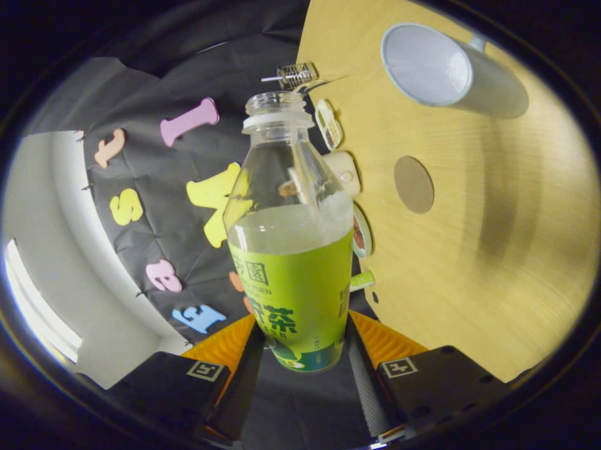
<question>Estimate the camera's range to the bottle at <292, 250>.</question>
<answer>3.0 inches.</answer>
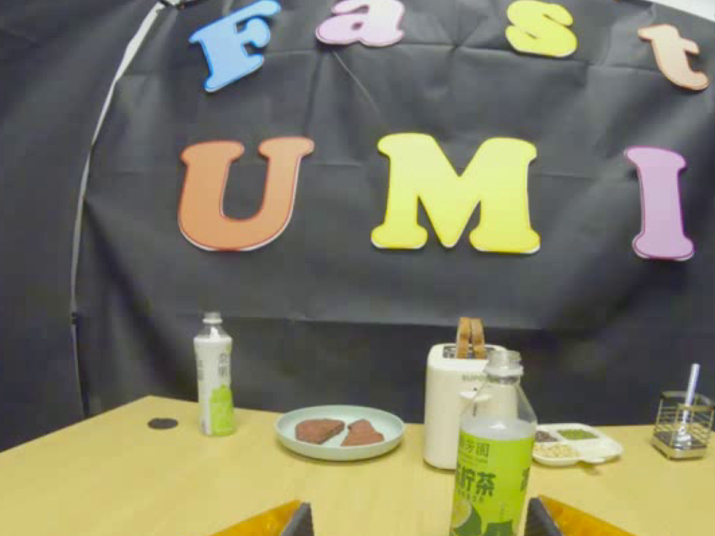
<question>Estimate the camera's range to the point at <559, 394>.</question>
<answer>29.1 inches.</answer>
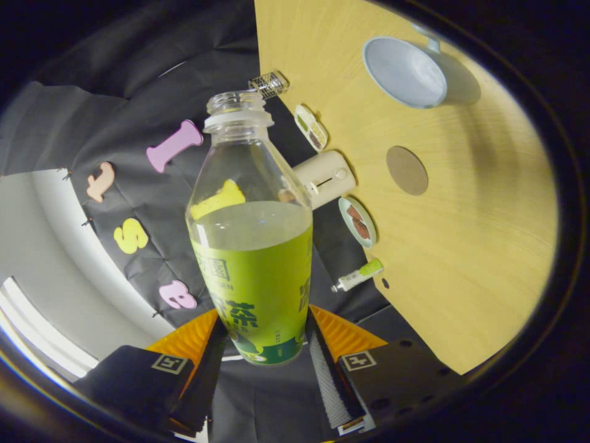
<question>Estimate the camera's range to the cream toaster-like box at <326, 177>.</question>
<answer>20.9 inches.</answer>
